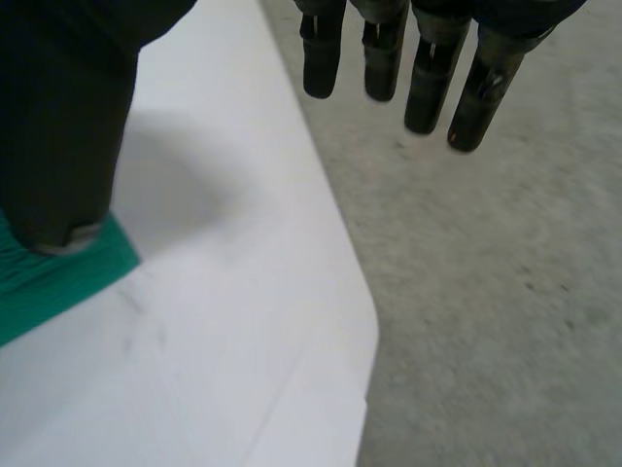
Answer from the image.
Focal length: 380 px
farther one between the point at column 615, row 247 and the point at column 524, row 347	the point at column 524, row 347
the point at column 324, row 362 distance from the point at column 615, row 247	15.3 inches
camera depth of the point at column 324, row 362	13.7 inches
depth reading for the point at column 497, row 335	21.1 inches
